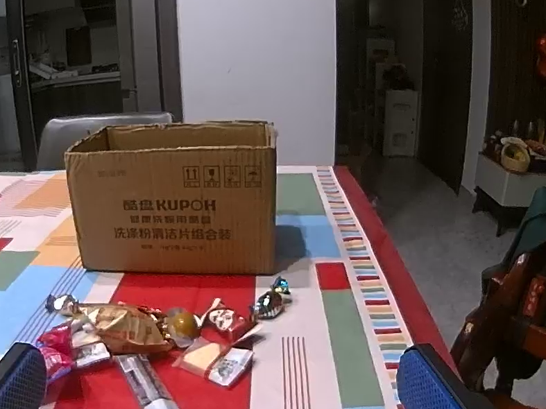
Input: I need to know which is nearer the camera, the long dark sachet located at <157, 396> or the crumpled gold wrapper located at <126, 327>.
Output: The long dark sachet
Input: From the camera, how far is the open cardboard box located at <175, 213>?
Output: About 18.4 inches
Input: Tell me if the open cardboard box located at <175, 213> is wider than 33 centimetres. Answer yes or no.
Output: No
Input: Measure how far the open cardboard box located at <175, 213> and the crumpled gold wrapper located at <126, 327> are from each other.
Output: About 6.0 inches
